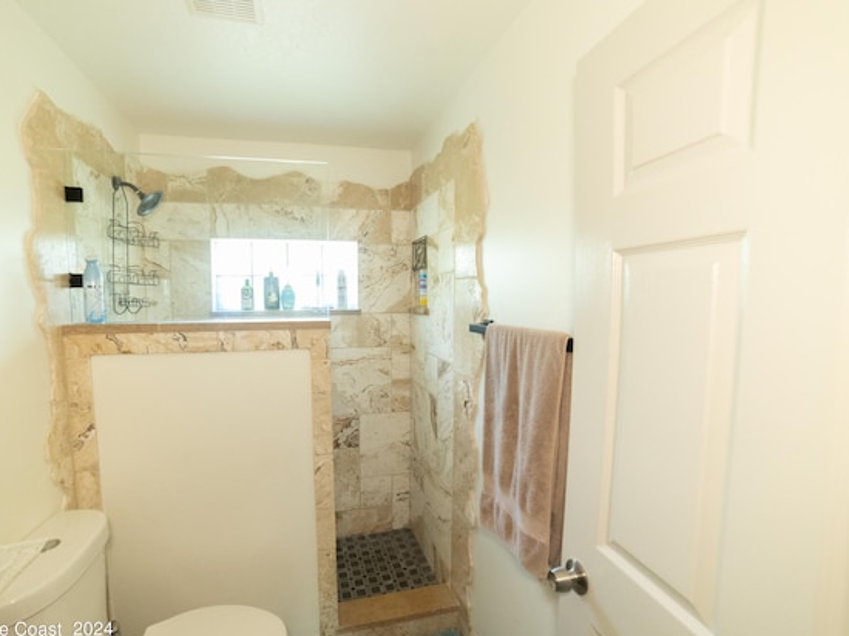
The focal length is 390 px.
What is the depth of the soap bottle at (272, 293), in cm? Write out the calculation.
Opposite edges: (271, 271), (271, 311)
Actual size ≈ 19.5 cm
Apparent size = 311 - 271 = 40 px
Distance = focal length * actual size / apparent size = 390 * 19.5 / 40 = 190.1 cm
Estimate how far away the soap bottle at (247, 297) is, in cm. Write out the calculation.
Opposite edges: (247, 278), (247, 311)
Actual size ≈ 16.3 cm
Apparent size = 311 - 278 = 33 px
Distance = focal length * actual size / apparent size = 390 * 16.3 / 33 = 192.6 cm
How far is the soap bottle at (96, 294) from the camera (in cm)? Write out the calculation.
Opposite edges: (92, 258), (96, 323)
Actual size ≈ 27.6 cm
Apparent size = sqrt((96 - 92)^2 + (323 - 258)^2) = 65 px
Distance = focal length * actual size / apparent size = 390 * 27.6 / 65 = 165.6 cm
